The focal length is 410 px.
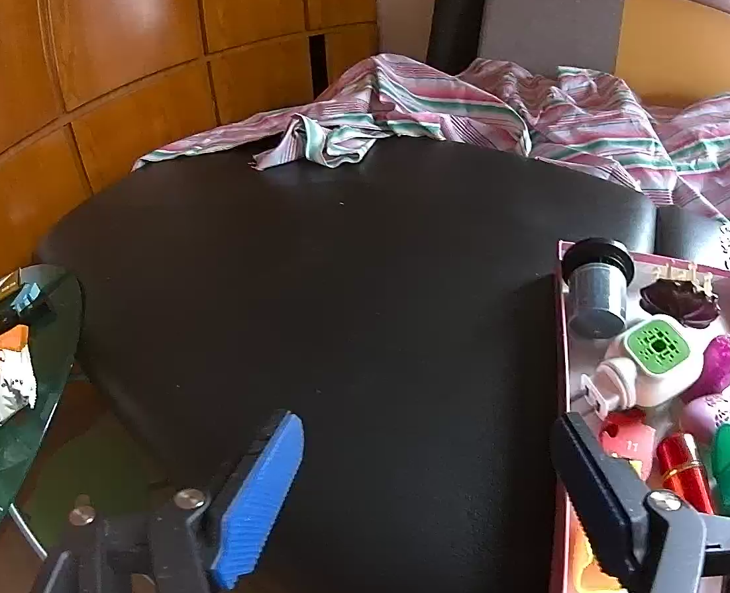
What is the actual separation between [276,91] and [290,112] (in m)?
0.413

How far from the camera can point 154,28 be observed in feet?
2.182

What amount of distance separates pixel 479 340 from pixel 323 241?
190mm

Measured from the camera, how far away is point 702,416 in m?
0.164

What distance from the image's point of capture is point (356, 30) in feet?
3.894

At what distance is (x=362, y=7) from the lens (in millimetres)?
1165

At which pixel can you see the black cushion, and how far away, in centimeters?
(330, 307), 31.9 centimeters

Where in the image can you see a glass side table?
(22,445)

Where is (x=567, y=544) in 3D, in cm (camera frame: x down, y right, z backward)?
(10.4, 8.0, -13.1)

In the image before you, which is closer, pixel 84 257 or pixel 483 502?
pixel 483 502

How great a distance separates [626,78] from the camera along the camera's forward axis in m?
0.715

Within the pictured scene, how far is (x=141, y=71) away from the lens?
27.29 inches

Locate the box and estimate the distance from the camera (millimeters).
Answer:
[562, 347], 222 millimeters

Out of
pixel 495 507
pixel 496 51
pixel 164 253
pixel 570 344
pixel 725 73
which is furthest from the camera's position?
pixel 496 51

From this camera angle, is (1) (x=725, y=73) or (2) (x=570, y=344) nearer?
(2) (x=570, y=344)

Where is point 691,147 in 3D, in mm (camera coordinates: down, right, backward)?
(-281, 573, -522)

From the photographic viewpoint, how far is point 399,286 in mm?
329

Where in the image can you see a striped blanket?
[528,128]

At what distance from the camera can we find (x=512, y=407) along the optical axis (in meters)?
0.230

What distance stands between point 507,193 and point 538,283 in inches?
6.64

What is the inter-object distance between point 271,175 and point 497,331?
399 mm
